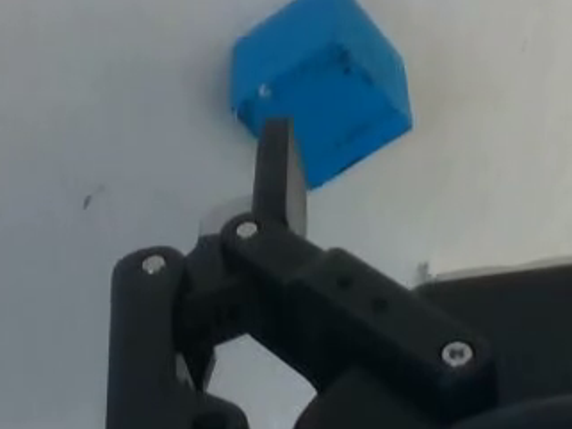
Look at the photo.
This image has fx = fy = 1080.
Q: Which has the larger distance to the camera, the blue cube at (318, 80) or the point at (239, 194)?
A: the point at (239, 194)
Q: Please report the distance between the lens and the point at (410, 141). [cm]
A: 46.9 centimeters
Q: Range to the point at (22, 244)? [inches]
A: 19.9 inches
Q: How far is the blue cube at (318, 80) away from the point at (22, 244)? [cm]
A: 18.5 centimeters
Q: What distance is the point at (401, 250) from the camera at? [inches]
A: 19.9 inches
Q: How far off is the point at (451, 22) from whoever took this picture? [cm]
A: 43.5 centimeters
